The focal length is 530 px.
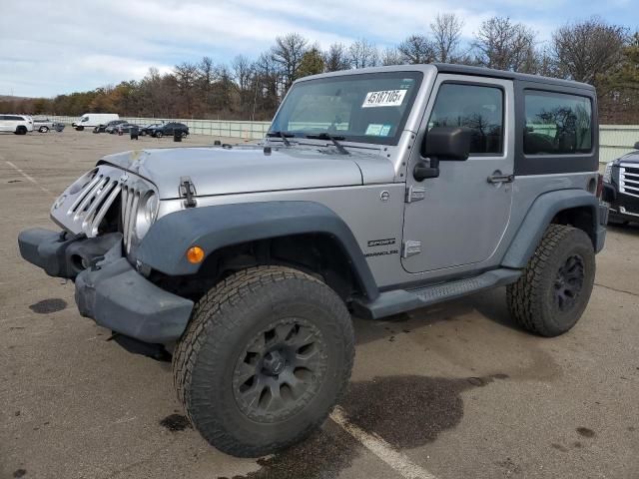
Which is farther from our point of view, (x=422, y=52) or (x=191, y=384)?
(x=422, y=52)

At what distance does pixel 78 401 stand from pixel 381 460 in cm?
182

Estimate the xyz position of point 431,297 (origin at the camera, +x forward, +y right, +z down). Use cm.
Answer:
(334, 71, 37)

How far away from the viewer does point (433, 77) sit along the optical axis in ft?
10.7

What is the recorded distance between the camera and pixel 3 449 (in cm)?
265

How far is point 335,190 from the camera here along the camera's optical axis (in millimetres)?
2852

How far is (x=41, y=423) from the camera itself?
2.89 meters

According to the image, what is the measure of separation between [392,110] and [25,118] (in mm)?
50197

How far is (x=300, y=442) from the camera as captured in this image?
2.76 metres

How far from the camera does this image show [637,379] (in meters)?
3.62

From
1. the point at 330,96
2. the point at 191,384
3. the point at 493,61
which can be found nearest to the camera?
the point at 191,384

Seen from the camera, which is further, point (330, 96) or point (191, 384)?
point (330, 96)

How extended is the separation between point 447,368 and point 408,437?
3.15ft

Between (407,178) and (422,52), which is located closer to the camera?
(407,178)

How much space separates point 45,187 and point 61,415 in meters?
11.0

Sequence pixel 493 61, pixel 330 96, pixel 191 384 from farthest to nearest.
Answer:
pixel 493 61
pixel 330 96
pixel 191 384

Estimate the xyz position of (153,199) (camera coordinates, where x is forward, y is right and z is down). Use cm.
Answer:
(255, -81, -20)

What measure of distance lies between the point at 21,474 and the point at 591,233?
443 cm

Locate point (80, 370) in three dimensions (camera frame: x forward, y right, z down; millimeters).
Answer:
(3510, -1595, 876)

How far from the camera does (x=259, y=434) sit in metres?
2.53

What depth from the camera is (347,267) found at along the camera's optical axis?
295 centimetres

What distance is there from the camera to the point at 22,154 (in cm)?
2369

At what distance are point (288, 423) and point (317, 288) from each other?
69cm
